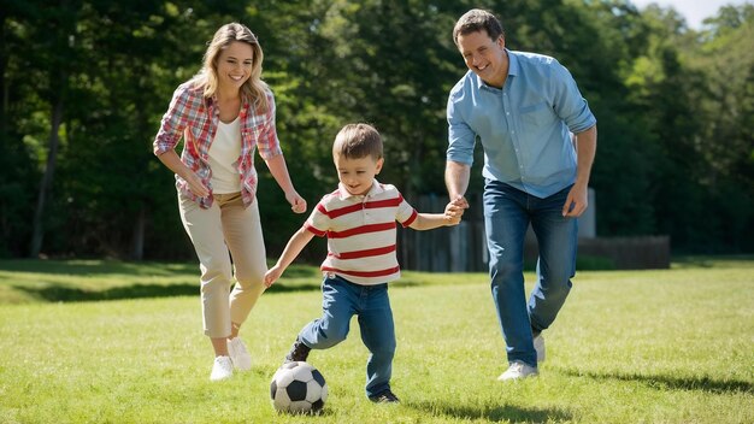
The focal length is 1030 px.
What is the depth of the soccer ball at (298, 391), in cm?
535.5
